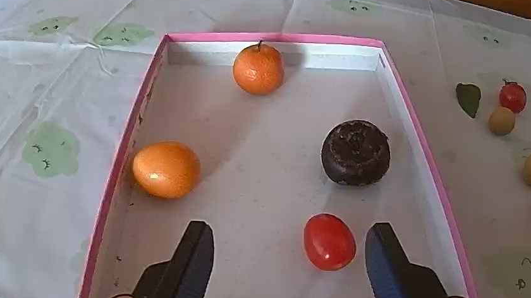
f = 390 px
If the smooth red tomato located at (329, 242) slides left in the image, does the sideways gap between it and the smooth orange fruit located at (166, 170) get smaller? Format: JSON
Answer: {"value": "yes"}
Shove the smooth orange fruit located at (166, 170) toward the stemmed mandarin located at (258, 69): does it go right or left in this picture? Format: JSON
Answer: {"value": "right"}
